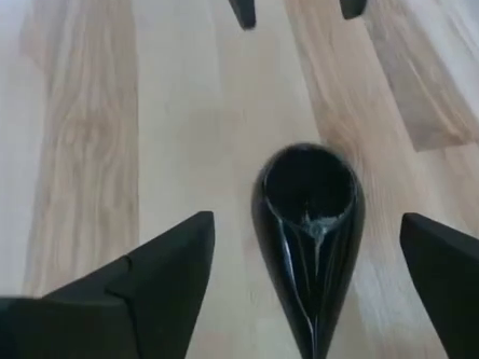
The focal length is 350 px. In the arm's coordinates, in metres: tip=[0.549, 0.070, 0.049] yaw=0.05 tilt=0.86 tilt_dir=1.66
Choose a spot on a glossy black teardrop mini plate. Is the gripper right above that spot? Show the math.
Glossy black teardrop mini plate: pixel (308, 224)
Where the gripper would land: (306, 244)
Error right in the picture ≈ 0.000 m
Error up in the picture ≈ 0.008 m
Picture right, in the arm's axes = (cos(yaw), sin(yaw)) = (cos(0.05), sin(0.05)) = (0.999, 0.050)
Picture up, in the arm's axes = (-sin(yaw), cos(yaw)) = (-0.050, 0.999)
Move = error right · picture right + error up · picture up = 0.000 · (0.999, 0.050) + 0.008 · (-0.050, 0.999) = (0.000, 0.008) m
Target = tip + move = (0.549, 0.070) + (0.000, 0.008) = (0.549, 0.078) m
Length of the move = √(0.000² + 0.008²) = 0.008 m
Lined up (within 0.02 m)? 0.008 < 0.02, so yes
